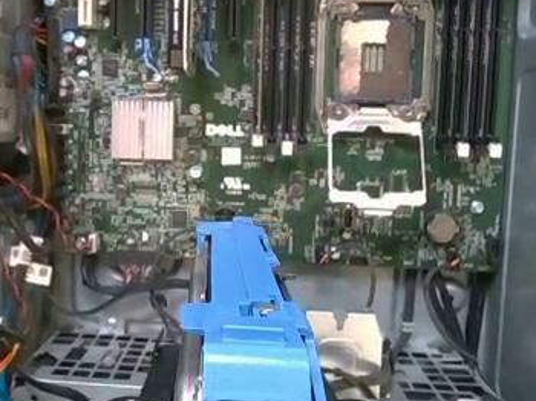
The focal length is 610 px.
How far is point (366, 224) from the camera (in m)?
0.432
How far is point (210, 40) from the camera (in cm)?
42.3
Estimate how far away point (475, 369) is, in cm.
41.4
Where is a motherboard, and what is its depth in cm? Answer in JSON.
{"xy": [281, 13], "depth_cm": 41.9}
